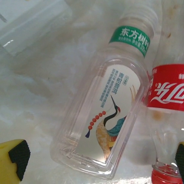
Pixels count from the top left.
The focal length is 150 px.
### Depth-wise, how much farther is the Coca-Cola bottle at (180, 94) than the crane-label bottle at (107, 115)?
I'd say 2.2 cm.

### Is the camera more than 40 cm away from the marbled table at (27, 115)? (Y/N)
N

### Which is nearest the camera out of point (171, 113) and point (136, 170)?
point (171, 113)

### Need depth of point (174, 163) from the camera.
15.3 cm from the camera.

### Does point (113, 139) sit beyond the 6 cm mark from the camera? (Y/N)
Y

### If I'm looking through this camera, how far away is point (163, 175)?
The depth is 15.1 cm.

